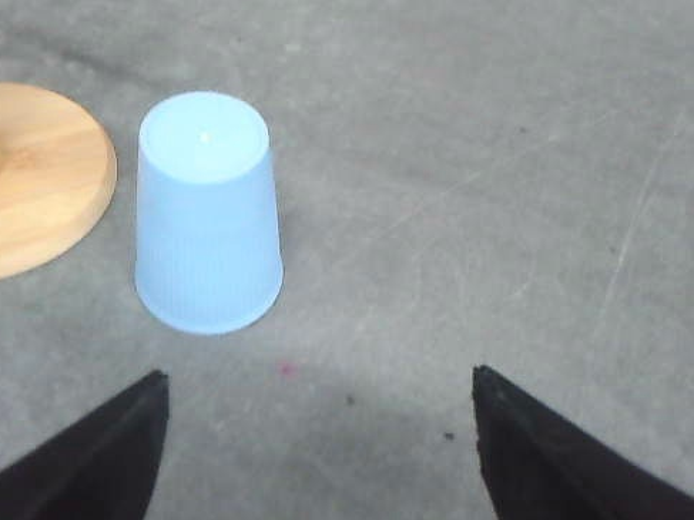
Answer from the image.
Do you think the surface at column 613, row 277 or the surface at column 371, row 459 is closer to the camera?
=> the surface at column 371, row 459
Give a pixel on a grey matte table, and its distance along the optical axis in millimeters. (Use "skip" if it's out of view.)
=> column 537, row 153, 467 millimeters
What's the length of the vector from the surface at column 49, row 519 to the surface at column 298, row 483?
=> 245 millimeters
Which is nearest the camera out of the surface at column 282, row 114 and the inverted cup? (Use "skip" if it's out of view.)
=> the inverted cup
